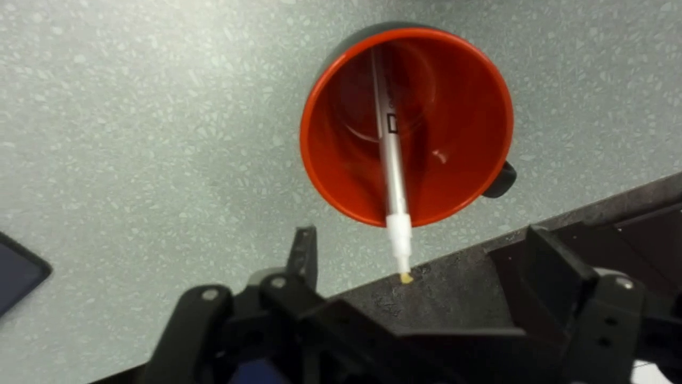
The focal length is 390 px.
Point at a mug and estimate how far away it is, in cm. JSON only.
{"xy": [468, 133], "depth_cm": 19.5}
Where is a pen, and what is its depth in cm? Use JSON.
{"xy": [392, 159], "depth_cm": 18.5}
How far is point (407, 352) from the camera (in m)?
0.080
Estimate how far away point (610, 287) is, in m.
0.112
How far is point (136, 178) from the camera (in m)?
0.266
